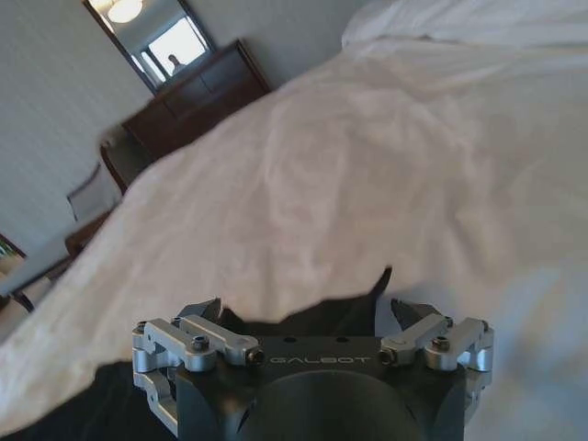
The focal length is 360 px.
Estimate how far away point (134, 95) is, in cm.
323.7
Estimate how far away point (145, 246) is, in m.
0.676
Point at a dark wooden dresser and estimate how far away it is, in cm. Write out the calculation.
Position in the image: (215, 87)
Opposite edges: (135, 139), (254, 62)
Size in pixels = √((254 - 135)² + (139 - 62)²) = 142 px
Actual size ≈ 115.7 cm
Distance = focal length · actual size / size in pixels = 360 · 115.7 / 142 = 293.3 cm
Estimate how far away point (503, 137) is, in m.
0.339
